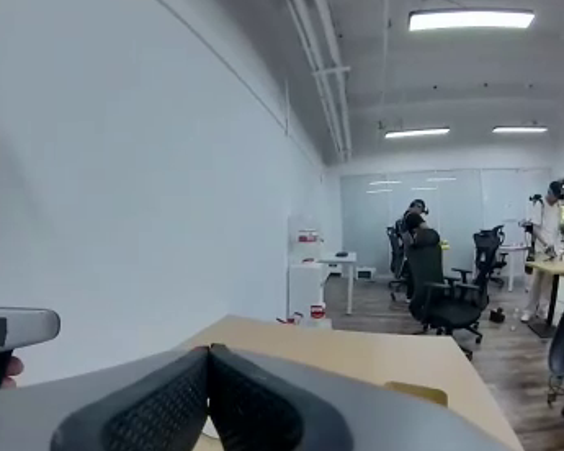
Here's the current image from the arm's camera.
1. Which has the larger depth value, the tan bowl at [414, 389] or the spot at pixel [26, 244]?
Measured from the camera, the farther of the tan bowl at [414, 389] and the spot at pixel [26, 244] is the tan bowl at [414, 389].
2. What depth would a depth sensor at the camera report for the spot at pixel [62, 79] (cm)?
The spot at pixel [62, 79] lies at roughly 38.4 centimetres from the camera.
3. Checking: how far is the spot at pixel [407, 84] from my camera right now (cm)?
The distance between the lens and the spot at pixel [407, 84] is 385.1 centimetres.
4. Tell me the distance from the camera to the spot at pixel [360, 141]. (Unit: cm)
Relative to the camera, the spot at pixel [360, 141] sits at a depth of 504.2 centimetres.
5. Determine the distance from the tan bowl at [414, 389] to the spot at pixel [337, 361]. (Unit: cm)
Straight-line distance, the tan bowl at [414, 389] to the spot at pixel [337, 361]: 27.5 centimetres.
6. Give me the range from the camera to the spot at pixel [412, 128]. (Unit: cm)
From the lens, the spot at pixel [412, 128] is about 460.1 centimetres away.
